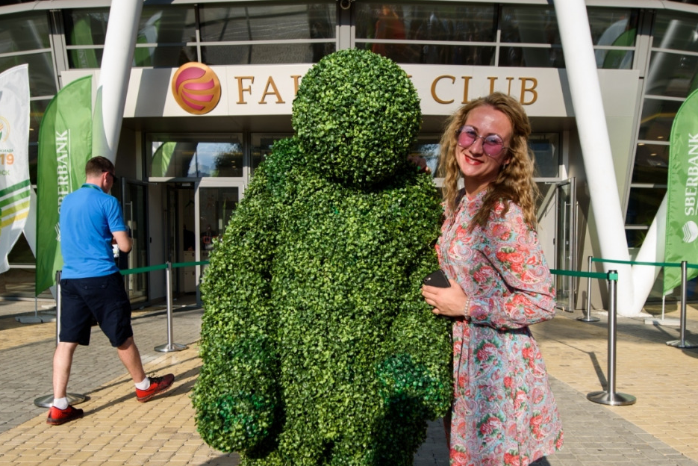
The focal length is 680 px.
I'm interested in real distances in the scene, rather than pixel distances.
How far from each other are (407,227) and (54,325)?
10.4 metres

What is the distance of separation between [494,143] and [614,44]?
11694 mm

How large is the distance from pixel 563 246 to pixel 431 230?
11.5m

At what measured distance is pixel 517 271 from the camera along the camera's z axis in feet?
7.36

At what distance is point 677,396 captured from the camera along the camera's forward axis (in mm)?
6080

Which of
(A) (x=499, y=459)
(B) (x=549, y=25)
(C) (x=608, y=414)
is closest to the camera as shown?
(A) (x=499, y=459)

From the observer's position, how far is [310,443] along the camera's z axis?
2.32 m

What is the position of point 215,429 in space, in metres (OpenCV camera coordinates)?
(-0.44, 0.65, 2.23)

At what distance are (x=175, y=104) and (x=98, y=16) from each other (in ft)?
8.04

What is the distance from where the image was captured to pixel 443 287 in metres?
2.30

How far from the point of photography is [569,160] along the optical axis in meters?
13.4

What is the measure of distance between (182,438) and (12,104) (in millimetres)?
7599

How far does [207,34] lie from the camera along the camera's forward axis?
43.9 feet

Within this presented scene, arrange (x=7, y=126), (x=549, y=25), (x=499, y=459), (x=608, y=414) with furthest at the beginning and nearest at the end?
(x=549, y=25)
(x=7, y=126)
(x=608, y=414)
(x=499, y=459)

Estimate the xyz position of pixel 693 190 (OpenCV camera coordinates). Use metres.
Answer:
(5.34, -0.66, 10.37)

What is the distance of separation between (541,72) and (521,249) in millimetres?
10913

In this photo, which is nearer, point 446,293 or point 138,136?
point 446,293

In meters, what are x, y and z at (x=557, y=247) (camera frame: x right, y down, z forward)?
(4.13, 0.29, 13.31)

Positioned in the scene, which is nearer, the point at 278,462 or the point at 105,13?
the point at 278,462

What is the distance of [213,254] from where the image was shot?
248 cm

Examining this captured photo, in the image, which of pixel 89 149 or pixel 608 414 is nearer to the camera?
pixel 608 414

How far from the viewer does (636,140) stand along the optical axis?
12569mm

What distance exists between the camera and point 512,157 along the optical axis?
241 centimetres
